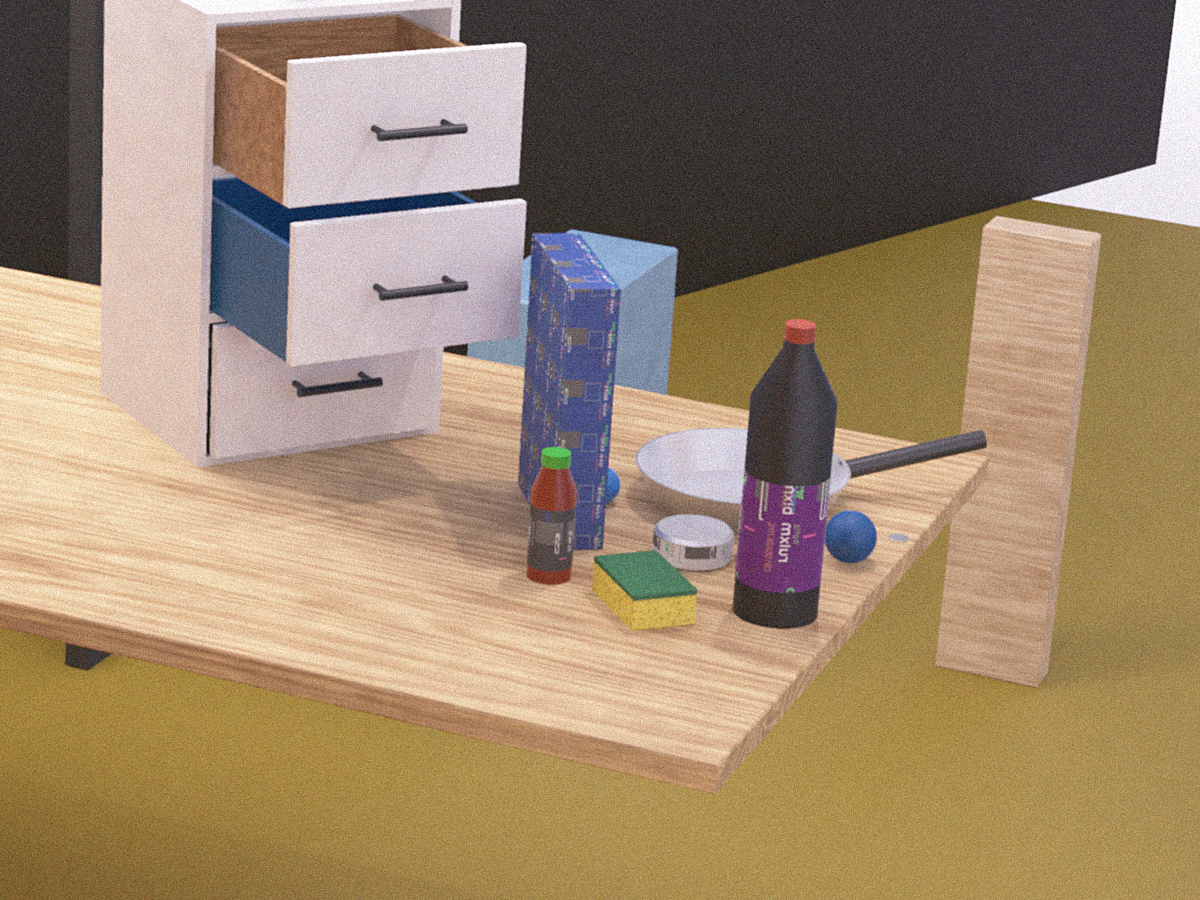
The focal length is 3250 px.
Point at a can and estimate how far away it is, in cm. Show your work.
Location: (694, 542)
Edge pixels: (653, 543), (732, 543)
Span in the image = 732 - 653 = 79 px
Real span ≈ 8.3 cm
Distance from the camera = focal length * real span / span in the image = 3250 * 8.3 / 79 = 341.5 cm
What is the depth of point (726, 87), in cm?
697.6
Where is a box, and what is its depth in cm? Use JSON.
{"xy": [570, 373], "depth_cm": 338.4}
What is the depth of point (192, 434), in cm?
361.4
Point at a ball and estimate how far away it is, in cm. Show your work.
Location: (850, 536)
Edge pixels: (851, 510), (851, 562)
Span in the image = 562 - 510 = 52 px
Real span ≈ 5.5 cm
Distance from the camera = focal length * real span / span in the image = 3250 * 5.5 / 52 = 343.8 cm
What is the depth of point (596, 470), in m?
3.430
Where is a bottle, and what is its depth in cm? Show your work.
Location: (786, 487)
Edge pixels: (772, 627), (801, 320)
Span in the image = sqrt((801 - 772)^2 + (627 - 320)^2) = 308 px
Real span ≈ 31.8 cm
Distance from the camera = focal length * real span / span in the image = 3250 * 31.8 / 308 = 335.6 cm
